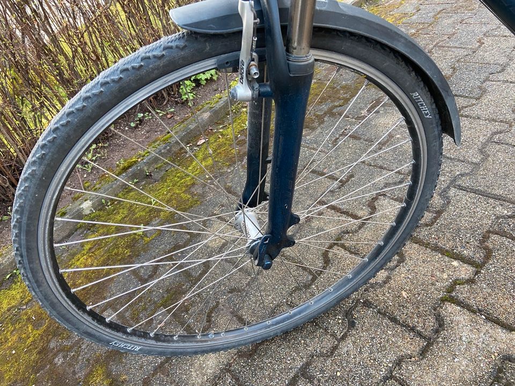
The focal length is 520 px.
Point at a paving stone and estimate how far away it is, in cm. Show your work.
Position in the image: (418, 287)
Endpoints: (388, 313), (448, 258)
Apparent size = √((448 − 388)² + (313 − 258)²) = 81 px
Physical size ≈ 13.8 cm
Depth = focal length × physical size ÷ apparent size = 520 × 13.8 ÷ 81 = 88.6 cm
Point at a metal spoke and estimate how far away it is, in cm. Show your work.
Position in the image: (139, 230)
Endpoints: (56, 219), (244, 238)
Apparent size = √((244 − 56)² + (238 − 219)²) = 189 px
Physical size ≈ 30.7 cm
Depth = focal length × physical size ÷ apparent size = 520 × 30.7 ÷ 189 = 84.5 cm
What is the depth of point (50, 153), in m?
0.582
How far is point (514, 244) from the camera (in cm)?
88.9
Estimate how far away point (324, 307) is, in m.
0.849
